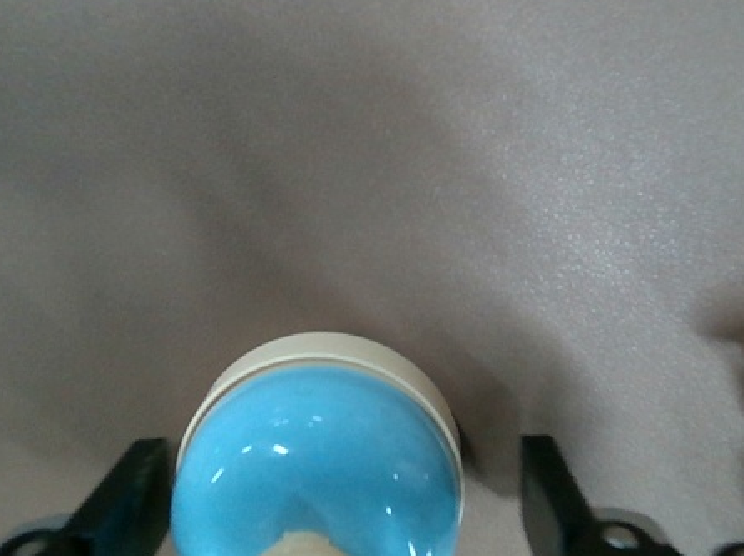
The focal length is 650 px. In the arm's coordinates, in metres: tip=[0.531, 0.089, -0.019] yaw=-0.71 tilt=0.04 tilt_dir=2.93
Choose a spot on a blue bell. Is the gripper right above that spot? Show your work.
Blue bell: at (320, 475)
Where the gripper would land: (344, 453)
Error right in the picture ~ 0.000 m
Error up in the picture ~ 0.020 m (as if seen from straight overhead; perspective puts the point's pixel below the landing spot)
Picture right, in the arm's axes = (cos(yaw), sin(yaw)) = (cos(-0.71), sin(-0.71)) = (0.758, -0.652)
Picture up, in the arm's axes = (-sin(yaw), cos(yaw)) = (0.652, 0.758)
Move = error right * picture right + error up * picture up = 0.000 * (0.758, -0.652) + 0.020 * (0.652, 0.758) = (0.013, 0.015) m
Goal = tip + move = (0.531, 0.089) + (0.013, 0.015) = (0.544, 0.104) m
Length of the move = sqrt(0.013**2 + 0.015**2) = 0.01985 m
Lined up (within 0.02 m)? 0.01985 < 0.02, so yes
